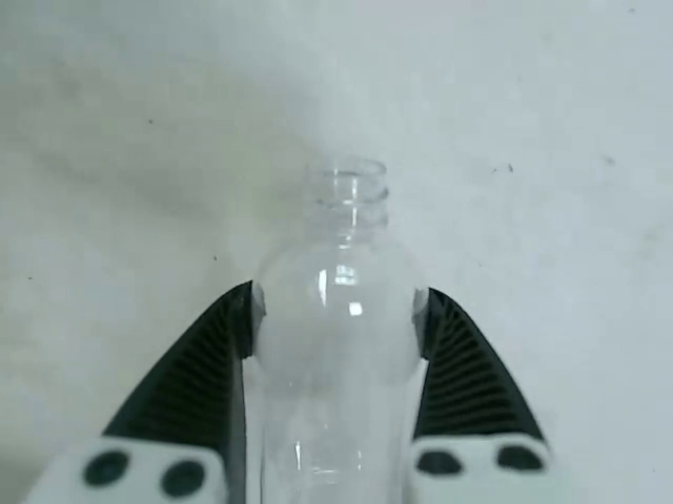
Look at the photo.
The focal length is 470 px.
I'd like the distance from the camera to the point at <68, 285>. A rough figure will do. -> approximately 7 inches
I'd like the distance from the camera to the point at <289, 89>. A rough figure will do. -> approximately 5 inches
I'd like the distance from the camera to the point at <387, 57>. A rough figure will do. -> approximately 5 inches
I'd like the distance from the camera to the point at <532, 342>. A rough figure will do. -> approximately 7 inches
